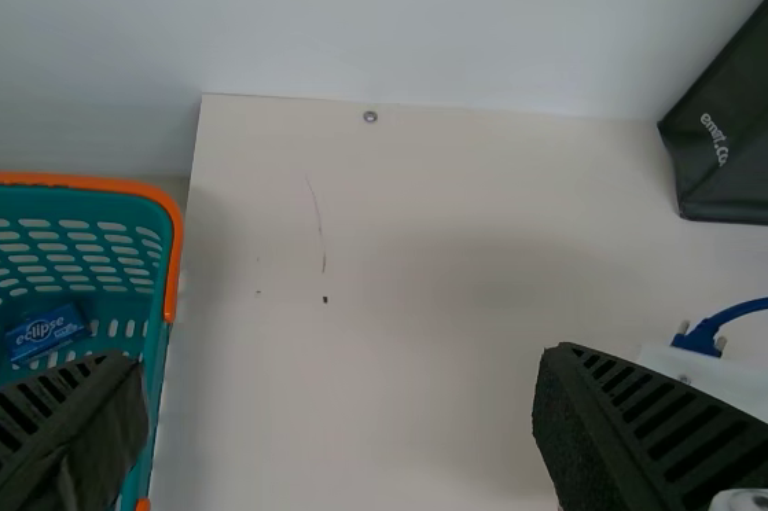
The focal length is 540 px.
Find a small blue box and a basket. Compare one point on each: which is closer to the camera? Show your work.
Small blue box: at (55, 328), depth ~ 55.5 cm
Basket: at (30, 243), depth ~ 49.6 cm
Compare the depths: 49.6 < 55.5
Answer: basket
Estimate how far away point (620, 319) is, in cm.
50.0
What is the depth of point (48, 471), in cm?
7.8
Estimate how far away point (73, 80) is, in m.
0.514
